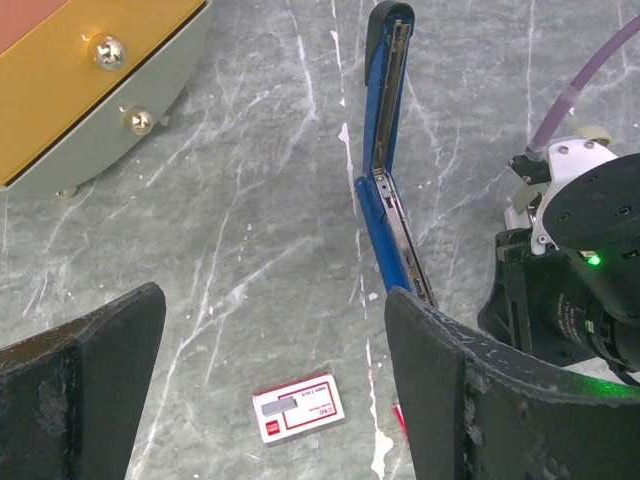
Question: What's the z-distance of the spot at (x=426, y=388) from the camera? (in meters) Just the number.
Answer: 0.11

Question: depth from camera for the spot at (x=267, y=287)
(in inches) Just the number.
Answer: 15

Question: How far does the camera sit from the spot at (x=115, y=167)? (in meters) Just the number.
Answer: 0.39

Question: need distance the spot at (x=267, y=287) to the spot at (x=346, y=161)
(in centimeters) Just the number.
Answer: 15

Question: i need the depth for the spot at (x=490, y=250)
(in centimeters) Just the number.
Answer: 43

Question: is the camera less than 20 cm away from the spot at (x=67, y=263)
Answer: no

